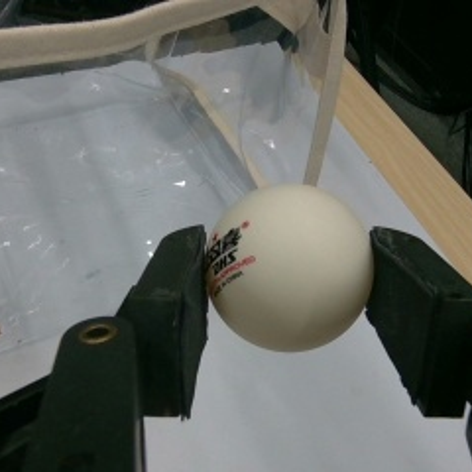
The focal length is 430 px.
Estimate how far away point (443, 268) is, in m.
0.078
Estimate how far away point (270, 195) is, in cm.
9.1
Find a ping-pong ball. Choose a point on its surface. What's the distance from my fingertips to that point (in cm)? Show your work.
Where the fingertips would meet: at (286, 260), depth ≈ 11.2 cm
Ping-pong ball: at (290, 250), depth ≈ 8.1 cm
Forward = object depth - fingertip depth = 8.1 - 11.2 = -3.1 cm
Right of the fingertips ≈ -0.2 cm
Down from the fingertips ≈ -0.4 cm
Distance = √(forward² + right² + down²) = √((-3.1)² + (-0.2)² + (-0.4)²) = 3.1 cm
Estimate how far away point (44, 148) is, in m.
0.368
